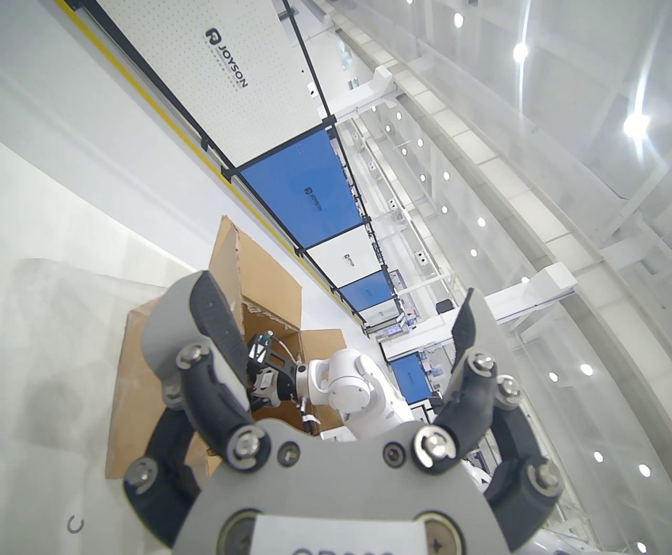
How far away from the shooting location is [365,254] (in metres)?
4.282

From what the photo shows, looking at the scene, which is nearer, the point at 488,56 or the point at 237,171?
the point at 237,171

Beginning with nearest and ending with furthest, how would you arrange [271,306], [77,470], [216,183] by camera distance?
[77,470], [271,306], [216,183]

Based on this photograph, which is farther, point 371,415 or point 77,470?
point 371,415

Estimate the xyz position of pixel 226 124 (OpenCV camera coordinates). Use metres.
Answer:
(-1.014, -1.328, 2.115)

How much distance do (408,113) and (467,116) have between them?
1858 mm

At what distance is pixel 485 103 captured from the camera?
5562 mm

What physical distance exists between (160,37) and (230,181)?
1165 mm

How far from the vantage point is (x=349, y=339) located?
4940mm

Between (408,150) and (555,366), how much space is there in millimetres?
7265

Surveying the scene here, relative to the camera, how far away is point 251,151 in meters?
2.372

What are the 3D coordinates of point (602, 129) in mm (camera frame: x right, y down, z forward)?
(4272, -2446, 3674)

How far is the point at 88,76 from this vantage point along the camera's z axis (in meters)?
1.233

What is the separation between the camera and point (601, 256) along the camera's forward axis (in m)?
4.381

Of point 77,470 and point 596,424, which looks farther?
point 596,424

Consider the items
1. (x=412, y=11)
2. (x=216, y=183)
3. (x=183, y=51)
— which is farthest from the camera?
(x=412, y=11)

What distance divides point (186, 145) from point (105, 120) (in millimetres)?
739

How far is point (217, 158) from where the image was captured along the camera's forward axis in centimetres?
238.4

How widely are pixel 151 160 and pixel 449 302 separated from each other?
7038 mm

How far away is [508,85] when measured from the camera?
4.826m

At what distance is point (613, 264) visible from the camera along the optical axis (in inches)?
164.41

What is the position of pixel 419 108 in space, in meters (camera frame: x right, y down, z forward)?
(2.166, -4.794, 6.918)

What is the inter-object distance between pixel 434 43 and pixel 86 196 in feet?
26.919
